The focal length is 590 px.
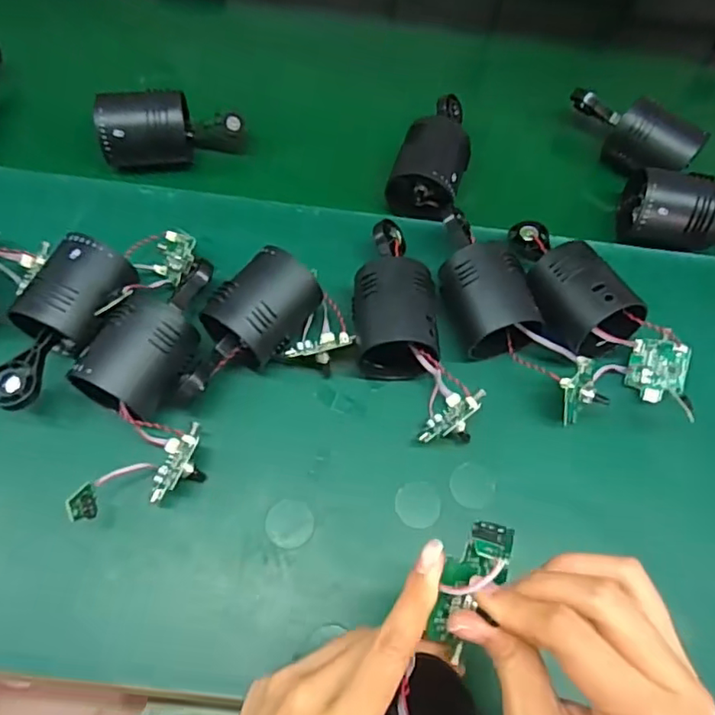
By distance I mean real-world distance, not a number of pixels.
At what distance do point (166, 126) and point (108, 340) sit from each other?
0.648 ft

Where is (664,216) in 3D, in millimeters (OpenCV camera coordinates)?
(236, -109, 454)

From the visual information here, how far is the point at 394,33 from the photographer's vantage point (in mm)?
981

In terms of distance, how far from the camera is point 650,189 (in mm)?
454

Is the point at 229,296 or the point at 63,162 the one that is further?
the point at 63,162

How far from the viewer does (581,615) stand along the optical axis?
0.208 meters

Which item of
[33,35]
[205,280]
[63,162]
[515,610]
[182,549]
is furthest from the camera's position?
[63,162]

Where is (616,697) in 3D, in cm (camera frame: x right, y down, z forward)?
(8.5, 11.2, 19.4)

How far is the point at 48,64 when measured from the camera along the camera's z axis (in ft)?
3.284

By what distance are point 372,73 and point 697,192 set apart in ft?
2.389

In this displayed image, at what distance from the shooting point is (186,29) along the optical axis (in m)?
0.993

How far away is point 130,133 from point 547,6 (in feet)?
2.427

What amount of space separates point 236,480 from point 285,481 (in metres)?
0.031

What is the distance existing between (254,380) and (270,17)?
2.723ft

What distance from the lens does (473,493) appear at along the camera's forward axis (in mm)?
381

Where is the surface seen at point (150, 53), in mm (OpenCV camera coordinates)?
(-354, -520, 1008)

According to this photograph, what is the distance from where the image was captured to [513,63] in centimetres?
93.8

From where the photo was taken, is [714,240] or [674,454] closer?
[674,454]

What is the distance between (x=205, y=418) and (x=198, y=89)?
0.850 meters

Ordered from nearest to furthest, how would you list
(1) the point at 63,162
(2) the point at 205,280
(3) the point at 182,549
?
(3) the point at 182,549 → (2) the point at 205,280 → (1) the point at 63,162

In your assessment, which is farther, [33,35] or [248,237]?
[33,35]

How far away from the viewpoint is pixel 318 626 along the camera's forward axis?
0.339 meters

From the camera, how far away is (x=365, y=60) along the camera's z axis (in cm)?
102.4
